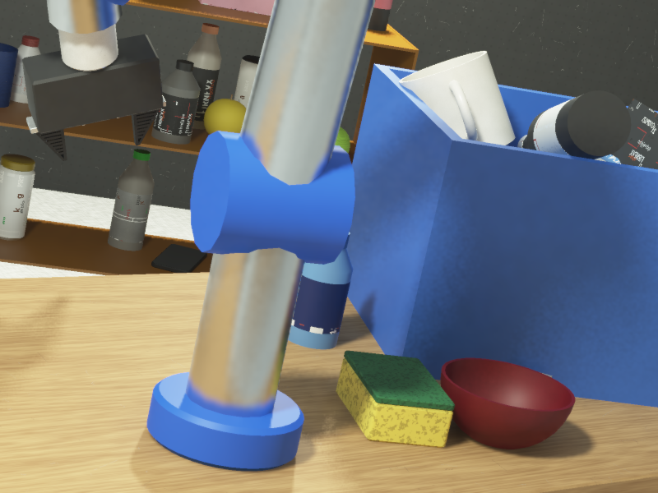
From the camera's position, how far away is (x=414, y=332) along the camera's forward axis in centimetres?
175.5

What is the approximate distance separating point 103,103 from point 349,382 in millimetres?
414

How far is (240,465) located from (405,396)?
0.596 feet

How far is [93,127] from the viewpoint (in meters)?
3.381

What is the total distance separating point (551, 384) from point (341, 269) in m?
0.221

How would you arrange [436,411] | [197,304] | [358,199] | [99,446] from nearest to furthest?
[99,446]
[436,411]
[197,304]
[358,199]

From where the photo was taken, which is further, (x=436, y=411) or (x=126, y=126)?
(x=126, y=126)

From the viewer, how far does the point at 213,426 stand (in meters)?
1.463

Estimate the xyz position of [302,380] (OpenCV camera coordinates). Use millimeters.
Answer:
(-23, 115, 1699)

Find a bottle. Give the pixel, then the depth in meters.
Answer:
[581, 126], 1.782 meters

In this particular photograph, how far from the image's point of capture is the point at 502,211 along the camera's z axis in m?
1.736

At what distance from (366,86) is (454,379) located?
2029mm

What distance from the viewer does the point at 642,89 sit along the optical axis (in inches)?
196.03

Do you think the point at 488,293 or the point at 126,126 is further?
the point at 126,126

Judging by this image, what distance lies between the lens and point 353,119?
4838 millimetres

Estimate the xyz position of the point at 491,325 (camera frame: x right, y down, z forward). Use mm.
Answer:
(146, 71, 1768)

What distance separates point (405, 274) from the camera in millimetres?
1785

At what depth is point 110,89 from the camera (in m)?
1.876
